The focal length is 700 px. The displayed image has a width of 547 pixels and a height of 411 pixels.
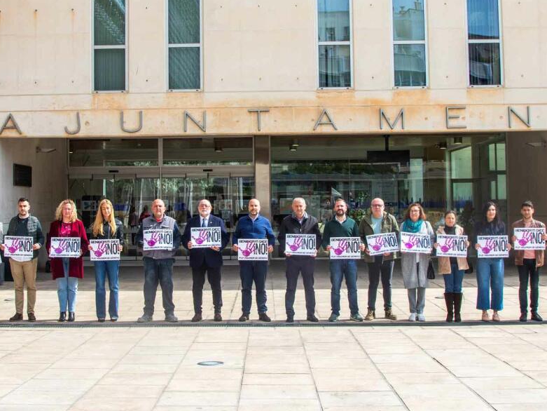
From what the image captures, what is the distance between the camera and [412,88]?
1609cm

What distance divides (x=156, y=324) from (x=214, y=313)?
0.99 metres

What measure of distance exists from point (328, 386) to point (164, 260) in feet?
14.9

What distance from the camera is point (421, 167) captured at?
20289 millimetres

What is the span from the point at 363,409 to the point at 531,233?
566 centimetres

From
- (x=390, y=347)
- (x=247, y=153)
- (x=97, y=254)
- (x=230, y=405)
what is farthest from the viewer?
(x=247, y=153)

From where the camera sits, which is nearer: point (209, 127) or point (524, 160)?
point (209, 127)

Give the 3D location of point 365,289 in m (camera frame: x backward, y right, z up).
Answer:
(-15.05, 1.95, -1.78)

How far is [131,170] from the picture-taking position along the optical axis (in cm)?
1972

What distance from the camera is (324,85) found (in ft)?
53.2

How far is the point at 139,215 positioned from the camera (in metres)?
19.8

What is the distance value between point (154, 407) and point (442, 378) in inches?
116

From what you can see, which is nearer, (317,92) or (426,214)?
(317,92)

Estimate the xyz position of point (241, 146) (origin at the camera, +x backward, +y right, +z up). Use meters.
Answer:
(-19.11, -0.88, 1.61)

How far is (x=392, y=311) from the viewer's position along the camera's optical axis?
11.8m

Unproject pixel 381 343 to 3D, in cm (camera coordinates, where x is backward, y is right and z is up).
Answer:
(-915, 140, -178)

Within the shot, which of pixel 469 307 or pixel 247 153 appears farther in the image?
pixel 247 153

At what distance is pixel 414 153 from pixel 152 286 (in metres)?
11.3

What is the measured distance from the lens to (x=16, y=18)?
52.8 ft

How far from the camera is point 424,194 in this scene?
20375mm

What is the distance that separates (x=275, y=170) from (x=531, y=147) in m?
7.01

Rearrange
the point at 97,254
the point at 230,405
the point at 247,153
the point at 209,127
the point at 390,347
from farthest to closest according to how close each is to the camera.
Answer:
1. the point at 247,153
2. the point at 209,127
3. the point at 97,254
4. the point at 390,347
5. the point at 230,405

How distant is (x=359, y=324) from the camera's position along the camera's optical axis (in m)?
10.6
